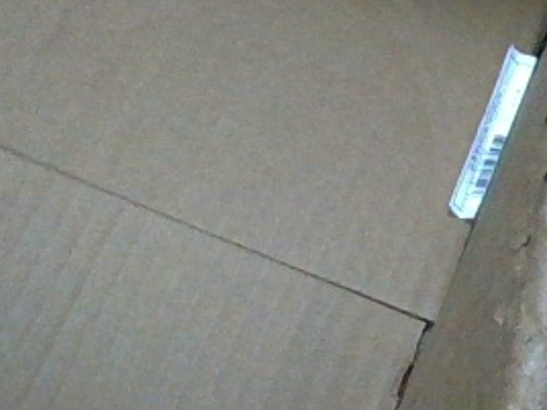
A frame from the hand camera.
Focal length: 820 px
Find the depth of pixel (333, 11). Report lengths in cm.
Somewhere near 30.4 centimetres.
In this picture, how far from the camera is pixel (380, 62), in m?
It's roughly 0.295 metres from the lens.
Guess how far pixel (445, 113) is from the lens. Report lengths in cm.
28.5 centimetres, roughly.
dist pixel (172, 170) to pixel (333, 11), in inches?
roughly 3.3 inches
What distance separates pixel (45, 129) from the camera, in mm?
Close to 285 millimetres.
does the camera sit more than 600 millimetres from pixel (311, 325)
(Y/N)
N.
